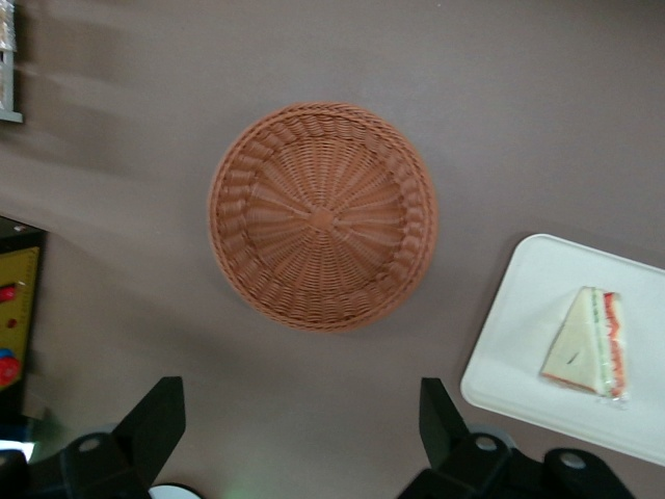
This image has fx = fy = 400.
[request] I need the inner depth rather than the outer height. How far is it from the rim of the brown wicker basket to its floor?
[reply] 1.8 in.
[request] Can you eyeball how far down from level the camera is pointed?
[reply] 78 deg.
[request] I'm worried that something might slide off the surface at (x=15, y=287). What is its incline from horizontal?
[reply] 90 deg.
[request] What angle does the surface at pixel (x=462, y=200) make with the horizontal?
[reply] 0 deg.
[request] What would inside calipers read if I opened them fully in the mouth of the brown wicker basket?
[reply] 10.8 in.
